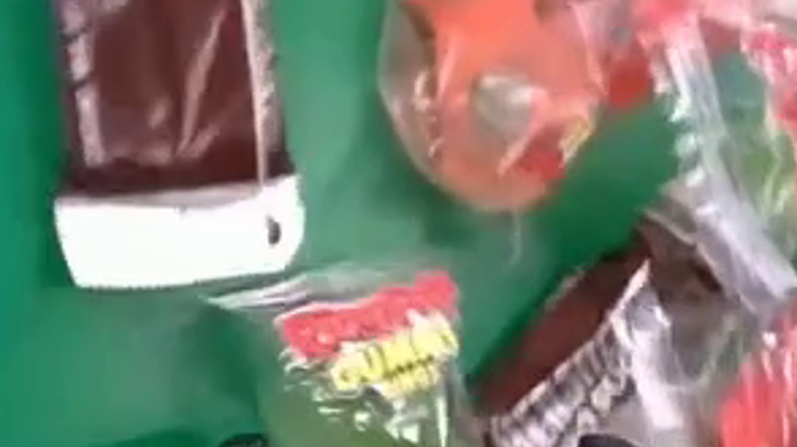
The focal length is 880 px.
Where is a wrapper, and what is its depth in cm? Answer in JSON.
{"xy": [177, 201], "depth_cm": 10.8}
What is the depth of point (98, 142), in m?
0.104
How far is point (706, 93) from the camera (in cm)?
12.5
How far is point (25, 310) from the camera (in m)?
0.107
